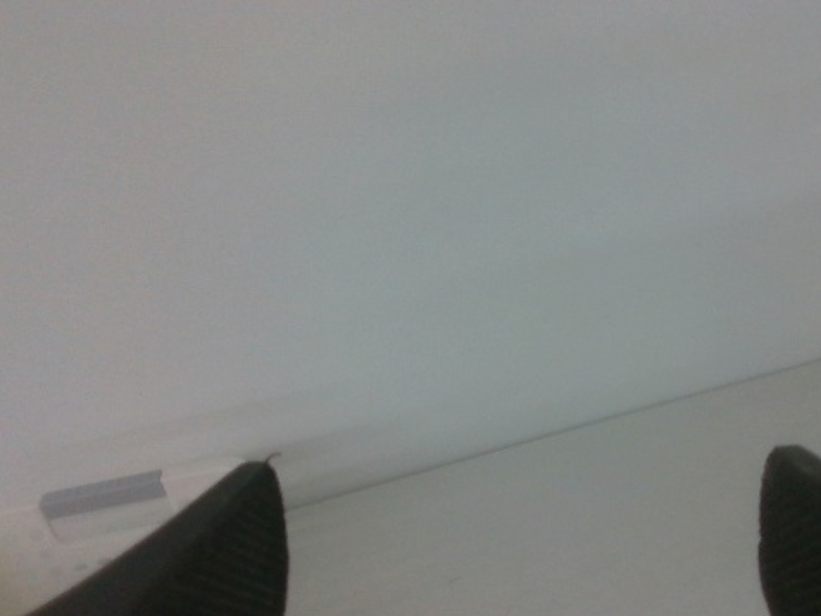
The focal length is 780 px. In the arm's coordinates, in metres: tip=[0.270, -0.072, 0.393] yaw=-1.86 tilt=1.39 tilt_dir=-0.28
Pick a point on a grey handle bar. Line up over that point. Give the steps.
Grey handle bar: pixel (106, 497)
Where the gripper would land: below the image
Gap right in the image ≈ -0.264 m
Gap up in the image ≈ 0.268 m
Image right, in the arm's axes = (cos(yaw), sin(yaw)) = (cos(-1.86), sin(-1.86)) = (-0.285, -0.958)
Image up, in the arm's axes = (-sin(yaw), cos(yaw)) = (0.958, -0.285)
Move = gap right × image right + gap up × image up = -0.264 × (-0.285, -0.958) + 0.268 × (0.958, -0.285) = (0.332, 0.177) m
New position = tip + move = (0.270, -0.072) + (0.332, 0.177) = (0.602, 0.105) m
Length of the move = √(0.332² + 0.177²) = 0.376 m
Lined up already (within 0.02 m)? 0.376 ≥ 0.02, so no
